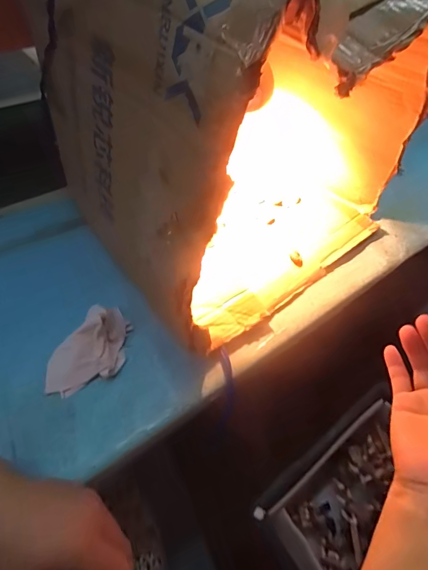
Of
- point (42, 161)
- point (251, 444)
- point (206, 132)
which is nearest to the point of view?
point (206, 132)

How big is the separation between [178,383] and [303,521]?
13.93 inches

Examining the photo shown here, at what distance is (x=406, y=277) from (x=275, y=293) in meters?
0.30

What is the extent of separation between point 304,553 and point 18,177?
0.89 metres

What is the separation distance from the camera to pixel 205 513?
60.3 centimetres

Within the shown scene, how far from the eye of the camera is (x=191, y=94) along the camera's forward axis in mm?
239

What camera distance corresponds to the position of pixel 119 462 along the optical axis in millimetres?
385

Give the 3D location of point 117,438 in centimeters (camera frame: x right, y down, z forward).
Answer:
(-9.8, 14.8, 38.9)

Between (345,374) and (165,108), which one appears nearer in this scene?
(165,108)

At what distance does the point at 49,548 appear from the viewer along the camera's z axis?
0.974ft

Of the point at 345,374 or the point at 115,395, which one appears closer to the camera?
the point at 115,395

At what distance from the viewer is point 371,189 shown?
1.901ft

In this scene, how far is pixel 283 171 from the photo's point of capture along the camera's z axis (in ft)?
1.94

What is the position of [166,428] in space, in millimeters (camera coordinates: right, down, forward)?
(-51, 142, 403)

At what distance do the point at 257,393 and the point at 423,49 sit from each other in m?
0.58

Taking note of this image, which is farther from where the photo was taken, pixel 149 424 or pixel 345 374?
pixel 345 374

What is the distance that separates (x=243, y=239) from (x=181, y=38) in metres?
0.37

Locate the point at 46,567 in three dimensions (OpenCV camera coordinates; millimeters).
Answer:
(-120, 195, 292)

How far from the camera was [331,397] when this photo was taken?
650mm

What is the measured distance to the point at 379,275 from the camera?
54.5 cm

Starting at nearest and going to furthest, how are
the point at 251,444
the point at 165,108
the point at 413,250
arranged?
the point at 165,108
the point at 413,250
the point at 251,444

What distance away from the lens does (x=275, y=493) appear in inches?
23.44

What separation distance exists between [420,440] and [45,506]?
0.994 ft
